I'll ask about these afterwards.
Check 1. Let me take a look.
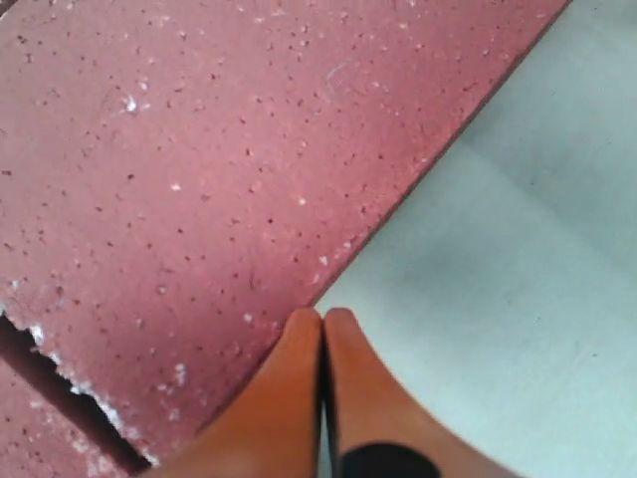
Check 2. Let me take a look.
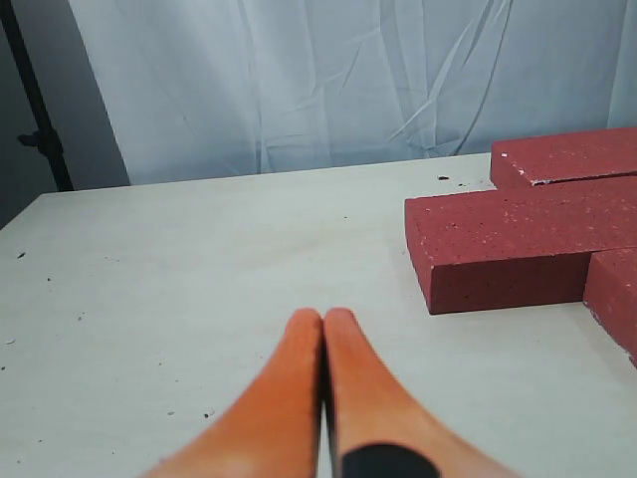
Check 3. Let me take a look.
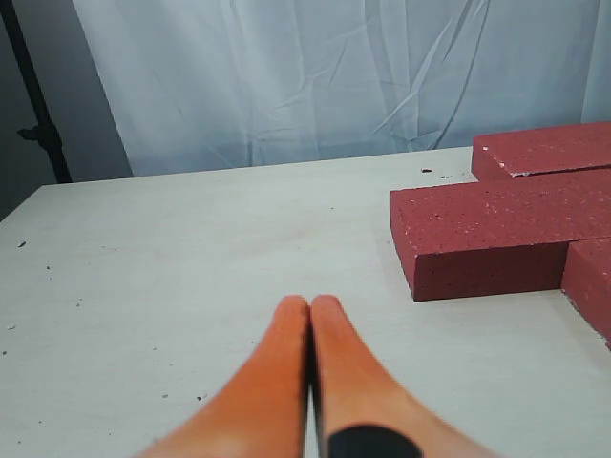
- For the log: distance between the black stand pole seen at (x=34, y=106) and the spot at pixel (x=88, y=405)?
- 53.9 centimeters.
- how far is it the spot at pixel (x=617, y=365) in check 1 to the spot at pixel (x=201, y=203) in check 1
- 15.1 centimeters.
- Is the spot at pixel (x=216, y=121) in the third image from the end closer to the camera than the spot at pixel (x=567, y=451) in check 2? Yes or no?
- Yes.
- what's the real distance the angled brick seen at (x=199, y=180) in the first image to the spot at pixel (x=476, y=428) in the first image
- 12.2 centimeters.
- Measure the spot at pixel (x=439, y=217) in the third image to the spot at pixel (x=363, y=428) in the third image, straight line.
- 38.9 centimeters.
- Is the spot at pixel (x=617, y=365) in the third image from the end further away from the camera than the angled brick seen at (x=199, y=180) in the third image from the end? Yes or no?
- Yes.
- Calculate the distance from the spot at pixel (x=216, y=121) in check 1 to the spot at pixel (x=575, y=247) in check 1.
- 13.7 centimeters.
